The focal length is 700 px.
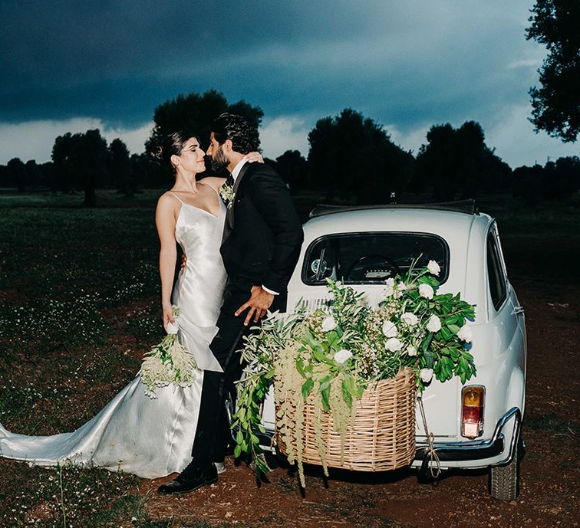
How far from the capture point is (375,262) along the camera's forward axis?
658 cm

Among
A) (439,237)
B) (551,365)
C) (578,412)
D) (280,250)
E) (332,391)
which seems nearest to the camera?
(332,391)

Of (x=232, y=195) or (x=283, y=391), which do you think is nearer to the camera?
(x=283, y=391)

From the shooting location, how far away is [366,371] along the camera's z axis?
3680 millimetres

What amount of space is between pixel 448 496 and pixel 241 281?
2253 millimetres

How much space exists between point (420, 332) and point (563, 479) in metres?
2.57

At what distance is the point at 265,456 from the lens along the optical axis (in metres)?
5.17

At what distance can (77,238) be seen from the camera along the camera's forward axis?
90.4 ft

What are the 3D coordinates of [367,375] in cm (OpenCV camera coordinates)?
(41, 59, 369)

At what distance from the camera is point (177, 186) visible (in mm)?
5159

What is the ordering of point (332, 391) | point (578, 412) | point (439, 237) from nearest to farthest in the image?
1. point (332, 391)
2. point (439, 237)
3. point (578, 412)

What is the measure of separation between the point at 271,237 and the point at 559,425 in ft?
12.9

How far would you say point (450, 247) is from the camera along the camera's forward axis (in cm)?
507

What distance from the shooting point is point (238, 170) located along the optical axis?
463 cm

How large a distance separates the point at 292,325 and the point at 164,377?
149cm

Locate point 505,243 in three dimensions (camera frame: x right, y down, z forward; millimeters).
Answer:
(8741, -839, 28232)

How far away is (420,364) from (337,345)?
0.55 meters

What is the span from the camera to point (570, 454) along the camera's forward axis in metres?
6.03

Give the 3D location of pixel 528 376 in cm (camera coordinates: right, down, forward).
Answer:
(296, 140, 865)

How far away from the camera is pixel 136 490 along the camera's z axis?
5078 millimetres

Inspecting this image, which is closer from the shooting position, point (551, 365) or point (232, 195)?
point (232, 195)

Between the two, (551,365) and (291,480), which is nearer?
(291,480)

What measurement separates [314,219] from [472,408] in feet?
7.15
